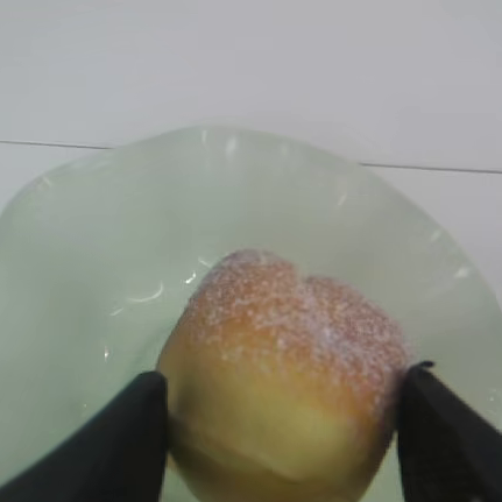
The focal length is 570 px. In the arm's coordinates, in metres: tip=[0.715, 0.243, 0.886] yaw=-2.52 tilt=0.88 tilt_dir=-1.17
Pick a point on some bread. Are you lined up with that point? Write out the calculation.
Bread: pixel (284, 367)
Spot straight below the gripper: (284, 411)
Offset right in the picture ≈ -0.005 m
Offset up in the picture ≈ 0.003 m
Picture right, in the arm's axes = (cos(yaw), sin(yaw)) = (cos(-2.52), sin(-2.52)) = (-0.813, -0.582)
Picture up, in the arm's axes = (-sin(yaw), cos(yaw)) = (0.582, -0.813)
Move = offset right × picture right + offset up × picture up = -0.005 × (-0.813, -0.582) + 0.003 × (0.582, -0.813) = (0.006, 0.000) m
Goal = tip + move = (0.715, 0.243) + (0.006, 0.000) = (0.721, 0.243) m
Distance to move = √(0.006² + 0.000²) = 0.006 m
Lined up (within 0.02 m)? 0.006 < 0.02, so yes
